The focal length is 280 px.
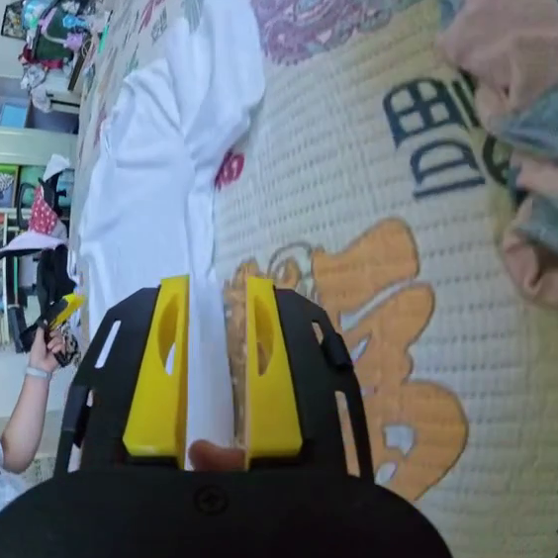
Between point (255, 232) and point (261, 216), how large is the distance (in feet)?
0.04

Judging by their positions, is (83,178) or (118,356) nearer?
(118,356)

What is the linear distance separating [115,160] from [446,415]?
53.2 cm

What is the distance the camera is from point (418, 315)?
124 mm

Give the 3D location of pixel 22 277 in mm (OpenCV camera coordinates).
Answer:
(-2277, -34, 1802)

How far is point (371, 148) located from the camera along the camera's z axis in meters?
0.14

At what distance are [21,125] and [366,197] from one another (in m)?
3.20

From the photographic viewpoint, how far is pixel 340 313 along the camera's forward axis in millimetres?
150

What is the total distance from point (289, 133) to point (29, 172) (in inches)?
109.91

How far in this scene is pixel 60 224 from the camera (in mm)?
1152

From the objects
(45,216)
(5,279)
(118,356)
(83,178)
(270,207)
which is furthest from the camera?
(5,279)

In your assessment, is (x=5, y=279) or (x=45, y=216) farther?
(x=5, y=279)

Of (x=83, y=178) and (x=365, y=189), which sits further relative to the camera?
(x=83, y=178)

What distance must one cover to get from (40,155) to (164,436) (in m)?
2.89

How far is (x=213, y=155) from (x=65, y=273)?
0.76 meters

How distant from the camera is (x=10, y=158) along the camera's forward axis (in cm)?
153.2

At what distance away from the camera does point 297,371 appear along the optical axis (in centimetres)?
8.0

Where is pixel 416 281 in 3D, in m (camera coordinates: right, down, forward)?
(0.065, 0.001, 0.126)

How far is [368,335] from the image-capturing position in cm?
14.0

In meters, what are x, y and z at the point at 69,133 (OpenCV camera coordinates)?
(-2.038, -1.542, 2.081)

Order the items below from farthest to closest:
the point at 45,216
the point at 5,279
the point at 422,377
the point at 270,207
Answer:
1. the point at 5,279
2. the point at 45,216
3. the point at 270,207
4. the point at 422,377

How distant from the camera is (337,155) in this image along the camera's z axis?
0.490 feet

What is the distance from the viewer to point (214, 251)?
22.4cm
